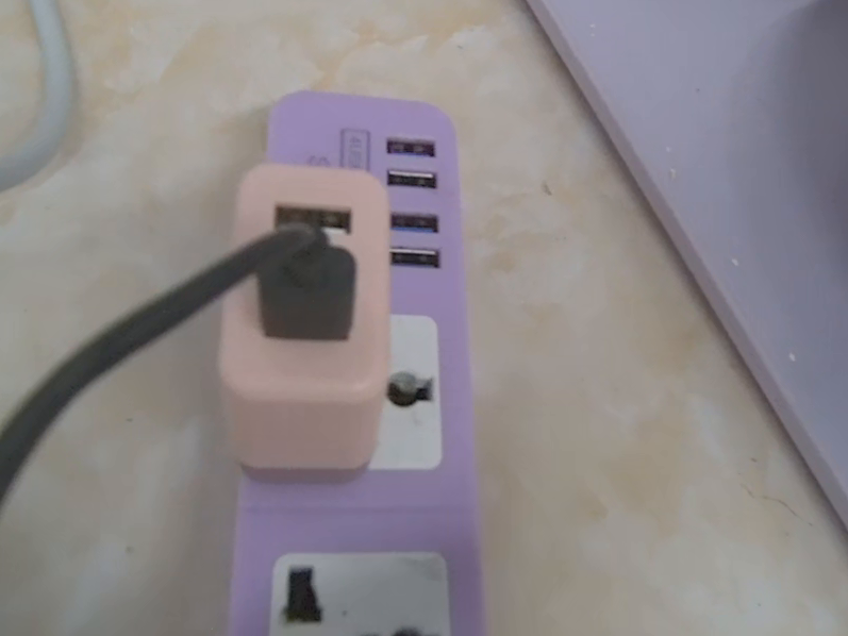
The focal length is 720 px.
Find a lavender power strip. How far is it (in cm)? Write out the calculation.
Location: (356, 619)
Edge pixels: (242, 483), (476, 483)
Size in pixels = 476 − 242 = 234 px
Physical size ≈ 4.8 cm
Distance from the camera = focal length × physical size / size in pixels = 720 × 4.8 / 234 = 14.8 cm
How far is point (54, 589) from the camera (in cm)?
14.7
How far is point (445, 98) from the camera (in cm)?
22.7
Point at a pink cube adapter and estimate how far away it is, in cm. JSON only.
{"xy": [305, 403], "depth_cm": 12.0}
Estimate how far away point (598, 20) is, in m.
0.252
